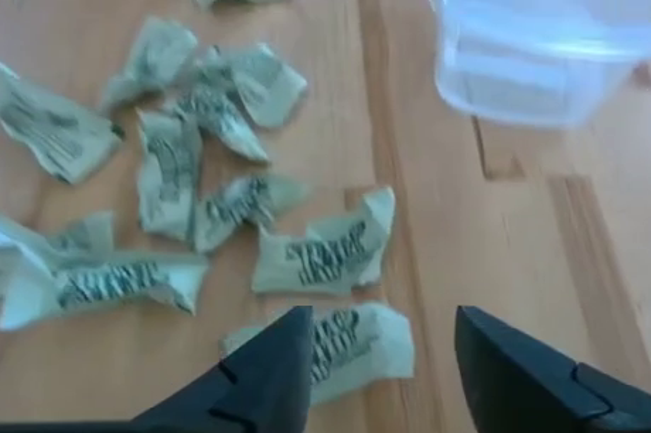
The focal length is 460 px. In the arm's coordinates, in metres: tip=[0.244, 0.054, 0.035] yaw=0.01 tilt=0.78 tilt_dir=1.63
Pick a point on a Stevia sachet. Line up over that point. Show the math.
Stevia sachet: pixel (324, 344)
Where the gripper would land: (392, 359)
Error right in the image ≈ -0.021 m
Error up in the image ≈ 0.006 m
Image right, in the arm's axes = (cos(yaw), sin(yaw)) = (cos(0.01), sin(0.01)) = (1.000, 0.010)
Image up, in the arm's axes = (-sin(yaw), cos(yaw)) = (-0.010, 1.000)
Move = error right × image right + error up × image up = -0.021 × (1.000, 0.010) + 0.006 × (-0.010, 1.000) = (-0.021, 0.006) m
New position = tip + move = (0.244, 0.054) + (-0.021, 0.006) = (0.223, 0.060) m
Distance to move = √((-0.021)² + 0.006²) = 0.022 m
Already lined up (within 0.02 m)? 0.022 ≥ 0.02, so no
